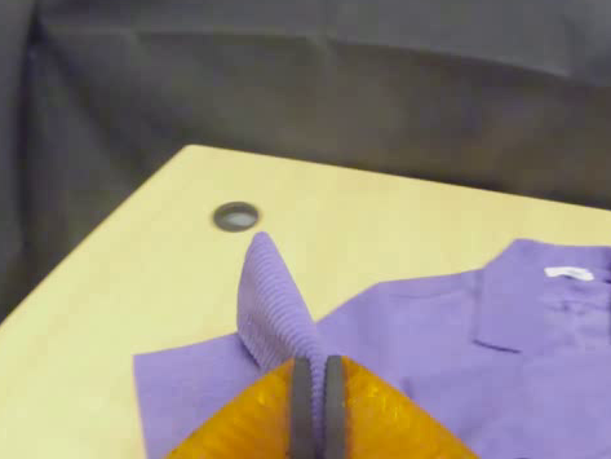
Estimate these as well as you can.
In the real scene, the purple shirt @ (562, 387) and the wooden table @ (97, 322) are separated by 0.398 meters, point to point.
Between the spot at pixel (550, 192) and the purple shirt @ (562, 387), the nearer to the camera turns out to be the purple shirt @ (562, 387).
The depth of the wooden table @ (97, 322) is 0.335 meters.
The z-distance from the camera to the spot at pixel (39, 17) is 0.644 meters.
The range from the camera to the spot at pixel (184, 242) is 0.439 meters.
